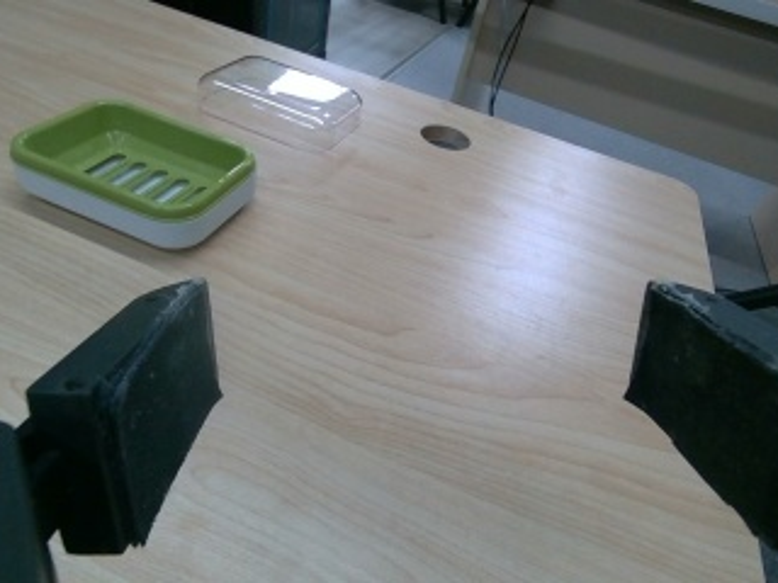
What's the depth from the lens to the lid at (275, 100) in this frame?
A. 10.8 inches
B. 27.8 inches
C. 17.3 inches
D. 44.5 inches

C

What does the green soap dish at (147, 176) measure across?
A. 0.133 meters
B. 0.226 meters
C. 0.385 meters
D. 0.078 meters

A

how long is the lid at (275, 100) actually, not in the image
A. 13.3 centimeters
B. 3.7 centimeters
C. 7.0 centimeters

A

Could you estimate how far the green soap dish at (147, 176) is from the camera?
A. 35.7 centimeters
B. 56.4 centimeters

A

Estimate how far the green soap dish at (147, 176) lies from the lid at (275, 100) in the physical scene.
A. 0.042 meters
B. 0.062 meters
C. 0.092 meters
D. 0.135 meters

D

